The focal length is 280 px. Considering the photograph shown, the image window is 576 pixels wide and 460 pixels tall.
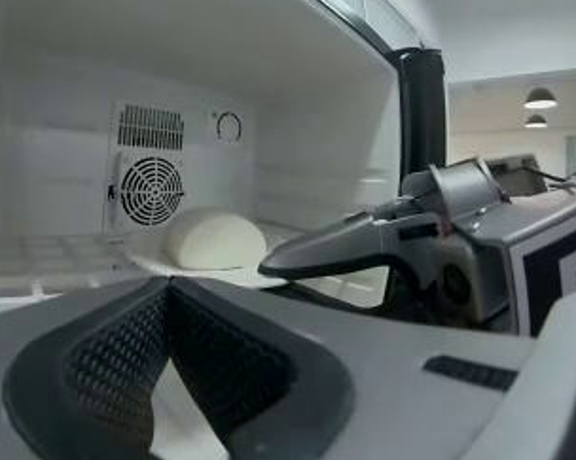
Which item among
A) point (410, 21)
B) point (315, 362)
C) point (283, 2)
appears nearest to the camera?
point (315, 362)

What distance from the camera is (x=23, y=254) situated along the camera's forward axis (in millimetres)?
158

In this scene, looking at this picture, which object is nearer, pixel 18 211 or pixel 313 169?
pixel 18 211

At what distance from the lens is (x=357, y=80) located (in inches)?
11.86

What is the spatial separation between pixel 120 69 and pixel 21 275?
0.224m

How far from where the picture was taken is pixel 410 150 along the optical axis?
31.5 cm

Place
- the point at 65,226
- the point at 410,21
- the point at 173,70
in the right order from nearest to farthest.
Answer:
the point at 65,226 < the point at 173,70 < the point at 410,21

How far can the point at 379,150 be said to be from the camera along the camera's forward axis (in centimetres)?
31.7

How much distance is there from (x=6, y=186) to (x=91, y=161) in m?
0.088

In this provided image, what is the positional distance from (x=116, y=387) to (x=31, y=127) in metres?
0.240

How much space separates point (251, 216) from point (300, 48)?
0.258 metres

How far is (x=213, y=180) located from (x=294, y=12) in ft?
0.806

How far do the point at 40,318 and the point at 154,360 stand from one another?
47mm

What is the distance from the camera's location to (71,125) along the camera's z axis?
0.665ft

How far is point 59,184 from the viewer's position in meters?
0.209

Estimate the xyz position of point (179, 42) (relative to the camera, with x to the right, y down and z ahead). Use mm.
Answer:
(-79, -151, 187)

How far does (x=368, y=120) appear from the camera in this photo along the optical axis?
1.036 ft

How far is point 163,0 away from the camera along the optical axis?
0.124 m

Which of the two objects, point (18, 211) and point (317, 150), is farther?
point (317, 150)

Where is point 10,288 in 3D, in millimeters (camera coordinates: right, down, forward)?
(-142, 45, 111)

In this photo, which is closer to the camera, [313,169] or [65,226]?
[65,226]

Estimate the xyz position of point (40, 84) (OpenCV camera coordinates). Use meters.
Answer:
(-0.215, -0.123, 0.166)

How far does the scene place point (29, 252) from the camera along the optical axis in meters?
0.163
